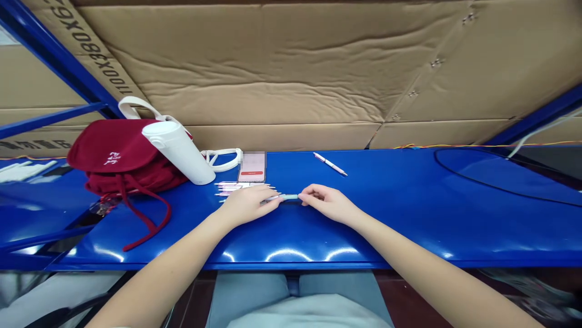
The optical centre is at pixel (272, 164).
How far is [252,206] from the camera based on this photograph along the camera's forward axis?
253 millimetres

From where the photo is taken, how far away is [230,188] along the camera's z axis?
0.37 metres

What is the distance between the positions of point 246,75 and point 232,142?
0.24 meters

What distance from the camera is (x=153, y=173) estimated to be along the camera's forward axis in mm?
325

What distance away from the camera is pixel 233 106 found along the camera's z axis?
1.268ft

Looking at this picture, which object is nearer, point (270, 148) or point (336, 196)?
point (336, 196)

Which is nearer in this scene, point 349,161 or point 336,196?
point 336,196

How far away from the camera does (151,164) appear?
1.064ft

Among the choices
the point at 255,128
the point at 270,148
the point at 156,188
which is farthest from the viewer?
the point at 270,148

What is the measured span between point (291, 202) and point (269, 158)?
0.657 feet

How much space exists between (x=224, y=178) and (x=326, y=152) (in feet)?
1.16

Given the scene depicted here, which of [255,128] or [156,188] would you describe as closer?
[156,188]

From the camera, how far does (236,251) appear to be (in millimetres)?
255

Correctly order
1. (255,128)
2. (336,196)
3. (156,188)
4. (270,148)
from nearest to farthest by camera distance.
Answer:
1. (336,196)
2. (156,188)
3. (255,128)
4. (270,148)

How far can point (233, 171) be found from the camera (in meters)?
0.43

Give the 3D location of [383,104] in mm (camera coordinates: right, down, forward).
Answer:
(304, -217, 392)

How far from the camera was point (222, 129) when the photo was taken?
440 millimetres

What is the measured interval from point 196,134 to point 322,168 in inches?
16.50

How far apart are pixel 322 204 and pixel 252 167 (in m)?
0.25

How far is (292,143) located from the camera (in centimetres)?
48.2

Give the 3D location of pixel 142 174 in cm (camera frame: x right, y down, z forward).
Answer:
(-29.0, 2.9, 32.1)

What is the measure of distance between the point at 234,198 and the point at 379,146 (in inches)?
21.81

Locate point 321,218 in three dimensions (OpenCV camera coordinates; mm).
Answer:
(105, 152, 306)
